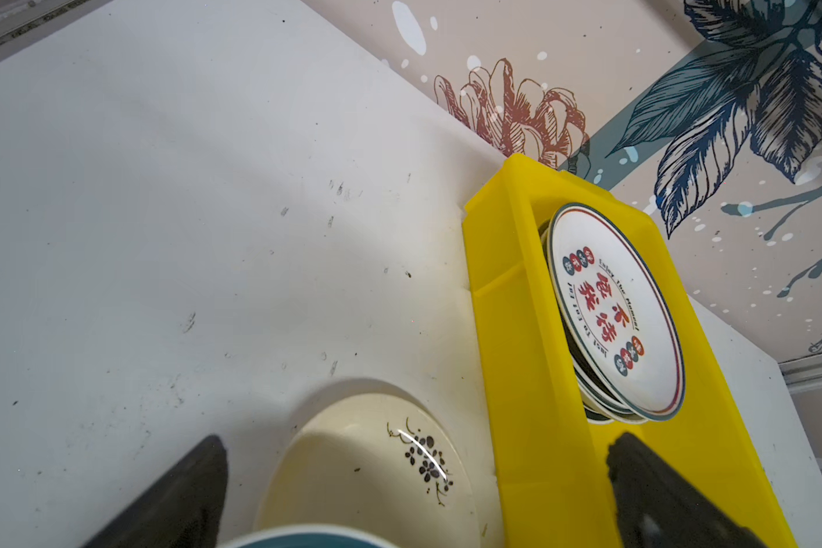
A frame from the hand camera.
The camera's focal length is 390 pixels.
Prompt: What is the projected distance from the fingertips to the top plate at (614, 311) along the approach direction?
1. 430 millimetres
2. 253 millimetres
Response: 2

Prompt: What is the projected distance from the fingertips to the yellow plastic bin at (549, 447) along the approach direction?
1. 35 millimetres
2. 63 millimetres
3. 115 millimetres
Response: 3

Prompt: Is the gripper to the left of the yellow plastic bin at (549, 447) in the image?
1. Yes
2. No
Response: 1

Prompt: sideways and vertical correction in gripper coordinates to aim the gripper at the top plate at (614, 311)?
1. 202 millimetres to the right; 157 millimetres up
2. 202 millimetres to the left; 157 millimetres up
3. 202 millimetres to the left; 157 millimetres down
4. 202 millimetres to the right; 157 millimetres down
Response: 4

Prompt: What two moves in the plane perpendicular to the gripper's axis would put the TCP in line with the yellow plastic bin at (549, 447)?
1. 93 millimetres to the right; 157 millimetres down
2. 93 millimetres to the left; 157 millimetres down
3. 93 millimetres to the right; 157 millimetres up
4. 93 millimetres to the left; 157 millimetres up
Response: 1

